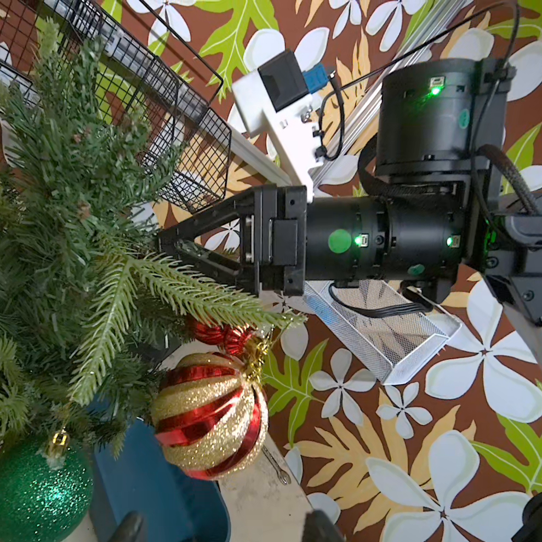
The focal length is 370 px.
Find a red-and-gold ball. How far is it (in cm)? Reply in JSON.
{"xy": [207, 407], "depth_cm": 22.9}
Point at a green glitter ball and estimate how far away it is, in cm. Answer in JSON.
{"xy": [36, 496], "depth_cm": 19.0}
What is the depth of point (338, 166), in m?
0.850
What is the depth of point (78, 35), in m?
0.447
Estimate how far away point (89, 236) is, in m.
0.191
